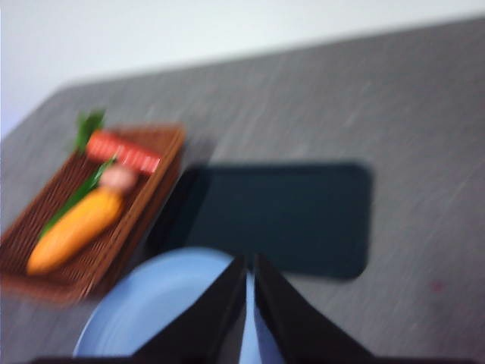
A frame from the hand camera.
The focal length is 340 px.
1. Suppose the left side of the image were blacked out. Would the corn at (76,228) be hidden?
Yes.
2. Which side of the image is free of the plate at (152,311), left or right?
Right.
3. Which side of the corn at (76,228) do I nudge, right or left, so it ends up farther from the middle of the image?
Right.
